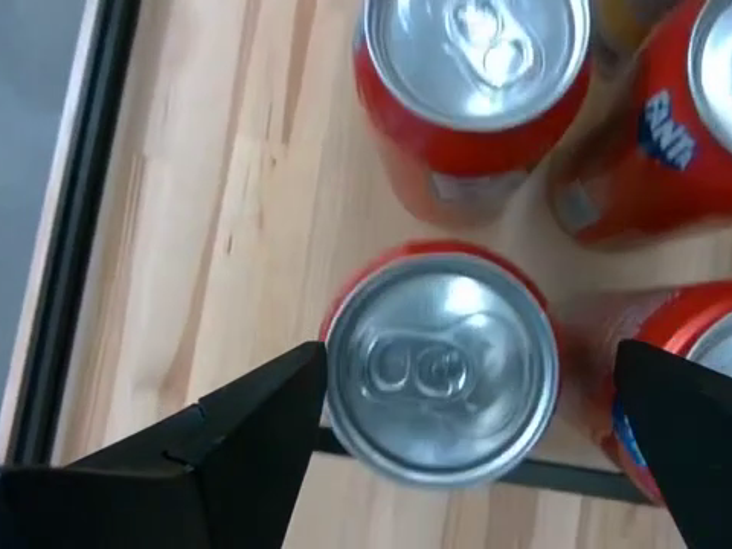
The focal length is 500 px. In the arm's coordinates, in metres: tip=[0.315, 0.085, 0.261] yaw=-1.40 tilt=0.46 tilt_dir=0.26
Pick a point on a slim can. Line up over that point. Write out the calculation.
Slim can: at (470, 66)
Going straight down, the gripper lands at: (476, 364)
Gap right in the picture ≈ -0.001 m
Gap up in the picture ≈ 0.070 m
Picture right, in the arm's axes = (cos(yaw), sin(yaw)) = (cos(-1.40), sin(-1.40)) = (0.170, -0.985)
Picture up, in the arm's axes = (-sin(yaw), cos(yaw)) = (0.985, 0.170)
Move = gap right × picture right + gap up × picture up = -0.001 × (0.170, -0.985) + 0.070 × (0.985, 0.170) = (0.069, 0.013) m
Goal = tip + move = (0.315, 0.085) + (0.069, 0.013) = (0.384, 0.098) m
Length of the move = √(0.069² + 0.013²) = 0.070 m
Lined up before the move (within 0.02 m)? 0.070 ≥ 0.02, so no
